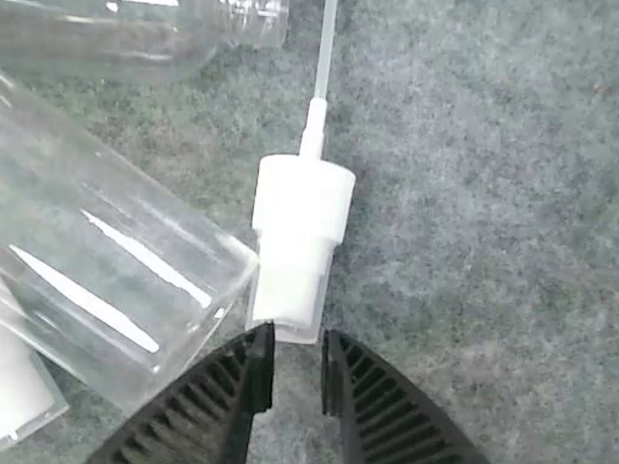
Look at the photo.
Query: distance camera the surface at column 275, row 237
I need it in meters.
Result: I'd say 0.129 meters.
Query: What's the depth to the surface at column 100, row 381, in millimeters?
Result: Its depth is about 141 millimeters.
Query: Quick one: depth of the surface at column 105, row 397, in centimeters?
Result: 14.1 centimeters, roughly.
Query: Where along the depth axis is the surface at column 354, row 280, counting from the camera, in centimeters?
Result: Maybe 14.1 centimeters.
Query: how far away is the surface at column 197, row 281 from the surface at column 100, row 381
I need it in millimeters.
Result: My estimate is 35 millimeters.
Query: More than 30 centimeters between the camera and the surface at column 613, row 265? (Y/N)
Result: N
